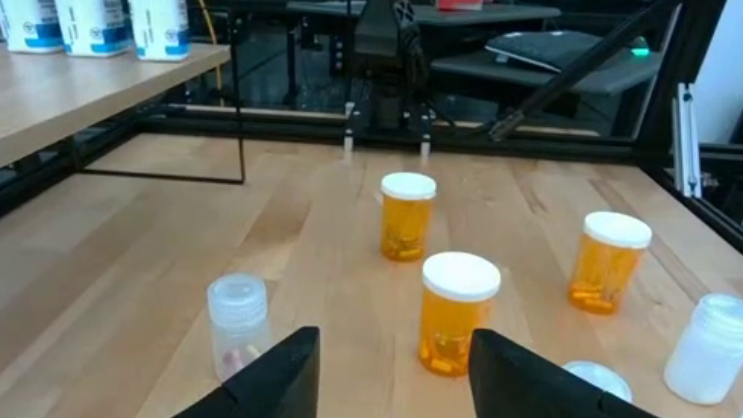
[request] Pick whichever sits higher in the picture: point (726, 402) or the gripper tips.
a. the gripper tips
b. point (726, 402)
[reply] a
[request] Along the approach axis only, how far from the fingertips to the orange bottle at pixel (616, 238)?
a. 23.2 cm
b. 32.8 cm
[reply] a
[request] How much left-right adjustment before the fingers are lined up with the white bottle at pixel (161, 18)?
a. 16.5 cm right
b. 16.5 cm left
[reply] b
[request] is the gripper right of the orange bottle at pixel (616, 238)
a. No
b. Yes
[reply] a
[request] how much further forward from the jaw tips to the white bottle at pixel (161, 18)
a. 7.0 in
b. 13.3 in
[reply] b
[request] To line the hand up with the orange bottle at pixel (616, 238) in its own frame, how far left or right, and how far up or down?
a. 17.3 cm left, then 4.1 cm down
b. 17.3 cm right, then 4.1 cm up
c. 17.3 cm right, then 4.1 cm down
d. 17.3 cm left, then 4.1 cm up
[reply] c
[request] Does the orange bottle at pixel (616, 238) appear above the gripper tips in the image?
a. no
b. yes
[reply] b
